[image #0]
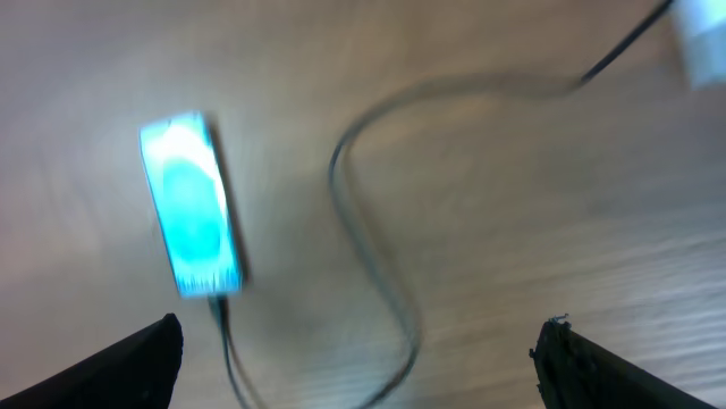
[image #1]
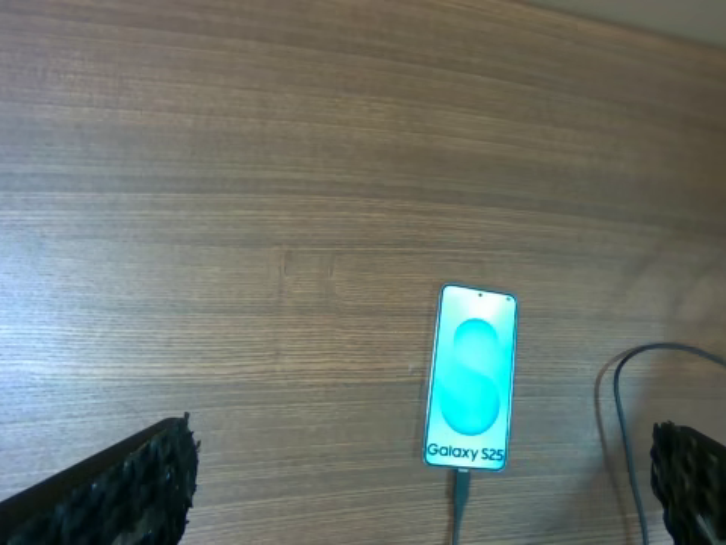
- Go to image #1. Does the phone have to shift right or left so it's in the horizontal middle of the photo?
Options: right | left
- left
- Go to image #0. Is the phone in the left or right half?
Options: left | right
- left
